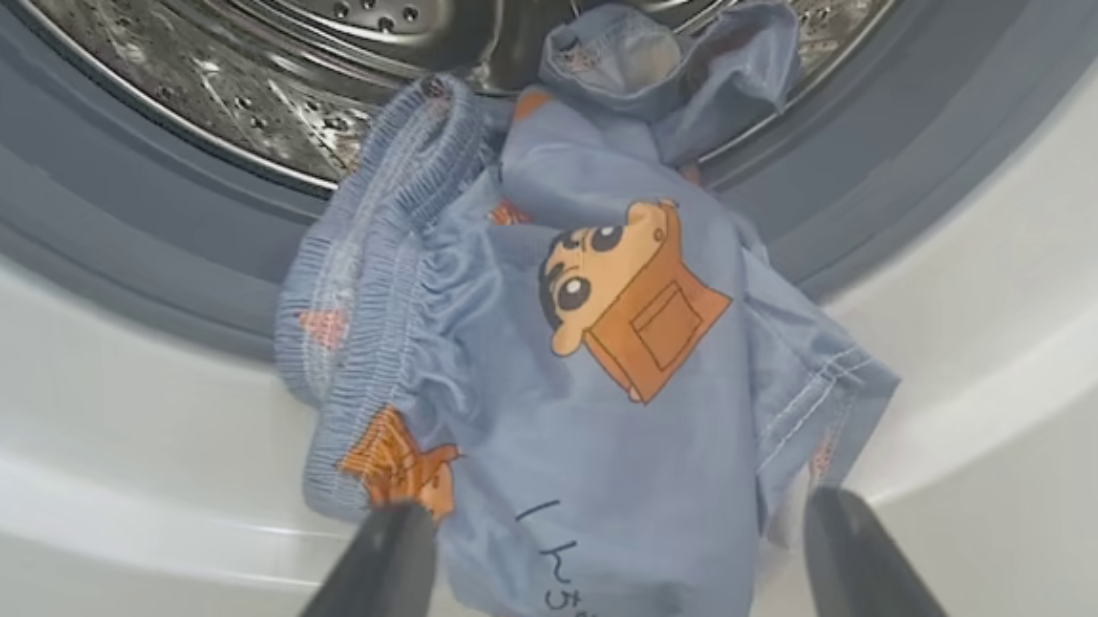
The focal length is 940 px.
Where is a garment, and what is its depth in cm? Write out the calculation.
Position in the image: (564, 361)
Opposite edges: (309, 450), (815, 309)
Size in pixels = √((815 − 309)² + (450 − 309)²) = 525 px
Actual size ≈ 13.5 cm
Distance from the camera = focal length × actual size ÷ size in pixels = 940 × 13.5 ÷ 525 = 24.2 cm
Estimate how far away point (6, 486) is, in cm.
26.1
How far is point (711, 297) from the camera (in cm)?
23.7
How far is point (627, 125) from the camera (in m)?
0.291
